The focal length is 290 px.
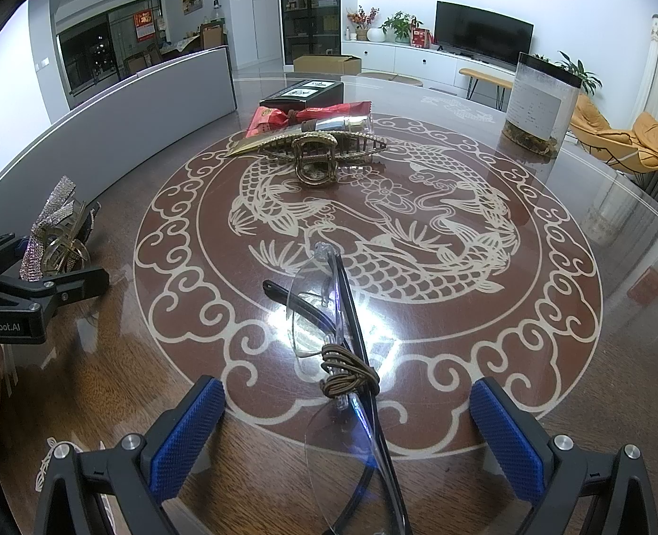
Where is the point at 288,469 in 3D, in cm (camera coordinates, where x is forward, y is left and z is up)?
(9.1, 1.7, -7.6)

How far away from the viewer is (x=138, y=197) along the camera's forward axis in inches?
8.90

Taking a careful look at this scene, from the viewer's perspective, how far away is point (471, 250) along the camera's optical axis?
16.2 cm

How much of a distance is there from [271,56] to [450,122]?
186.37 inches

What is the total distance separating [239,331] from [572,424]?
0.561 ft

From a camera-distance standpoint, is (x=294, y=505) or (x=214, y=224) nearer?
(x=294, y=505)

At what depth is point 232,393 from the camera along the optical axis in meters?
0.11

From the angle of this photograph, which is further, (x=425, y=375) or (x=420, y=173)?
(x=420, y=173)

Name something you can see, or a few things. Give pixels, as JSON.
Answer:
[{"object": "glass-topped bench", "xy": [625, 264]}, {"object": "brown cord", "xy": [347, 371]}, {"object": "clear jar", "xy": [540, 103]}]

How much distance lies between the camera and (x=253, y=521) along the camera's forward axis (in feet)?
0.25

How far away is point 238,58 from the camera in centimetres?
340.6

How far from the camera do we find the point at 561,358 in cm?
11.1

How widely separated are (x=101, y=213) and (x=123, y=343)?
0.567 ft

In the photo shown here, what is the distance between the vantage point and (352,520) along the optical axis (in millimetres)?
76

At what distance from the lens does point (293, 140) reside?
0.21 meters

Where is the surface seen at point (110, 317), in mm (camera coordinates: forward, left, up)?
(141, 135, -27)

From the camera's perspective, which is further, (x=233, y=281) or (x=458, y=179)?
(x=458, y=179)

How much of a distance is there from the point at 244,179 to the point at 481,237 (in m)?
0.18
